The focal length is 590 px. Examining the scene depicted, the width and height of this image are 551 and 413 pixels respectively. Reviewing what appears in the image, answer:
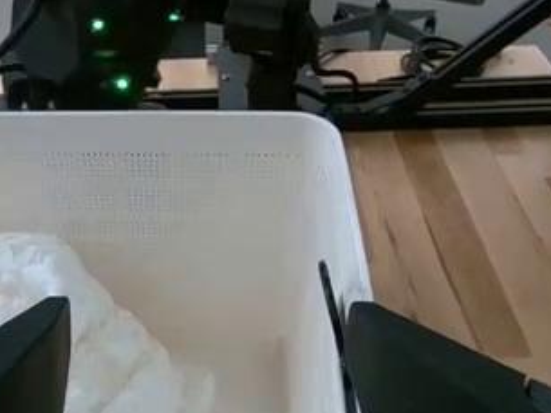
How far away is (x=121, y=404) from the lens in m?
0.310

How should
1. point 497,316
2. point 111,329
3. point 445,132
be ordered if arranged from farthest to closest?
1. point 445,132
2. point 497,316
3. point 111,329

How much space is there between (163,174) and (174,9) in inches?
4.90

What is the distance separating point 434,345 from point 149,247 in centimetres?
33.1

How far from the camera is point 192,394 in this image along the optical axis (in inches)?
14.67

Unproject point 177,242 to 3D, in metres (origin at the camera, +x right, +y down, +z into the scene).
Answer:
(-0.068, 0.025, 0.402)

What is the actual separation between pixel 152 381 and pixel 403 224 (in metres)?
0.334

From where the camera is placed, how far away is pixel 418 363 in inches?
3.40

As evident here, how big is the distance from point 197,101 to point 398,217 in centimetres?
28.1

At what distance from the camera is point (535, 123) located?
72.8 centimetres

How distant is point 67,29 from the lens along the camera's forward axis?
0.365m

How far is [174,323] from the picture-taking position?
43.6cm

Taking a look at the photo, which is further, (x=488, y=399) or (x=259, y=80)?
(x=259, y=80)

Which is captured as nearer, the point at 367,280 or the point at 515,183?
the point at 367,280

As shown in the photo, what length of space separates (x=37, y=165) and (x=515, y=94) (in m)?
0.588

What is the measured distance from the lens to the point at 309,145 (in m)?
0.352

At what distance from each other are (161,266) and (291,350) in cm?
11.0

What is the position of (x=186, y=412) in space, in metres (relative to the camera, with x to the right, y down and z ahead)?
(-0.055, 0.128, 0.354)

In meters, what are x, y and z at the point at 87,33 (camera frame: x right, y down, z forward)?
(-0.121, -0.112, 0.367)

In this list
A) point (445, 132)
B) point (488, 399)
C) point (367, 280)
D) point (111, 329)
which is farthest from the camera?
point (445, 132)

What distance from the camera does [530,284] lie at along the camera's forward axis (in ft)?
1.794

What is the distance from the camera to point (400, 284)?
0.538 m

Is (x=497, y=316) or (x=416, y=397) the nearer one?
(x=416, y=397)
